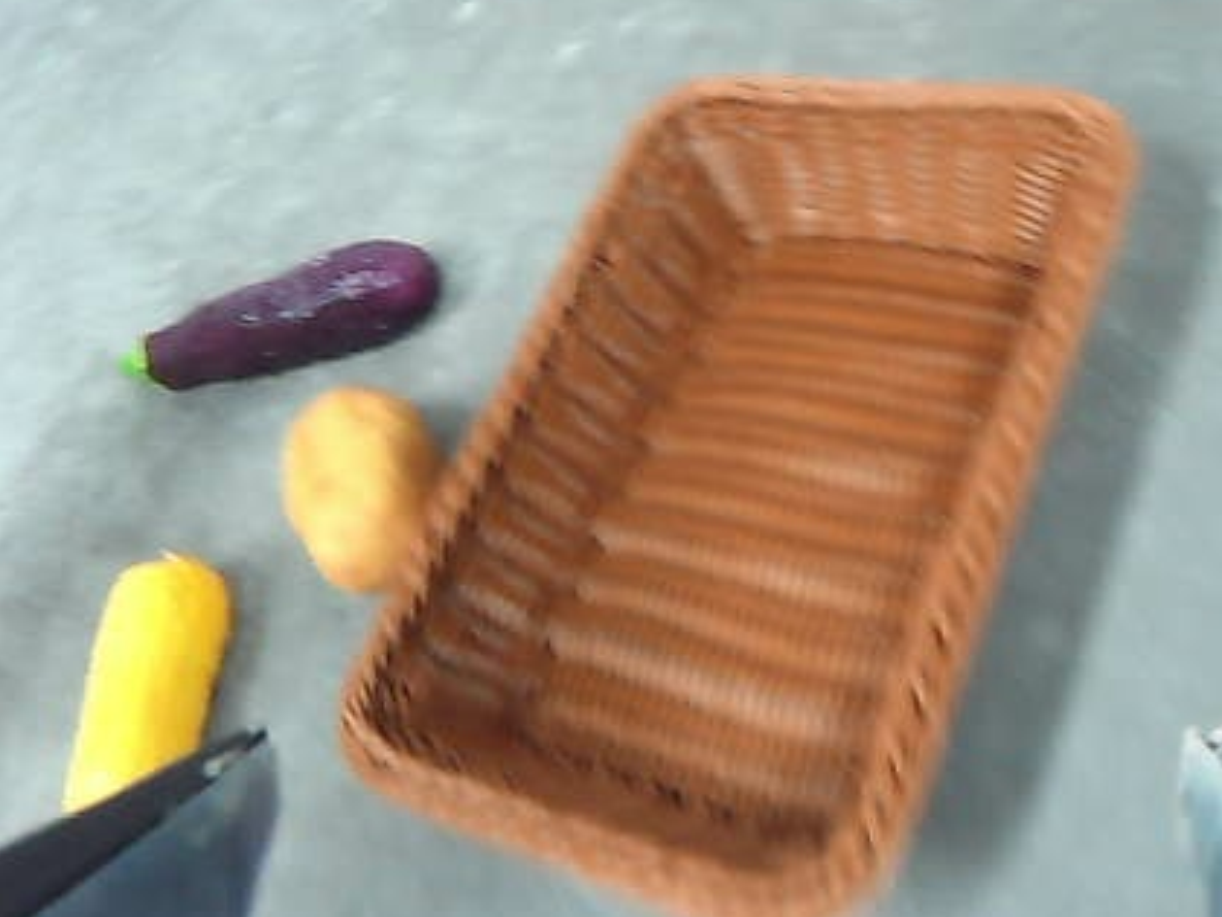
<question>Not the length, the width: how wide is the purple eggplant seen at x=350, y=298?</question>
<answer>3.9 cm.</answer>
<question>What depth would a depth sensor at the camera report for the bumpy yellow vegetable seen at x=164, y=630?</question>
<answer>49.9 cm.</answer>
<question>Of the basket seen at x=667, y=653 and the purple eggplant seen at x=350, y=298, which is a longer way from the camera?</question>
<answer>The purple eggplant.</answer>
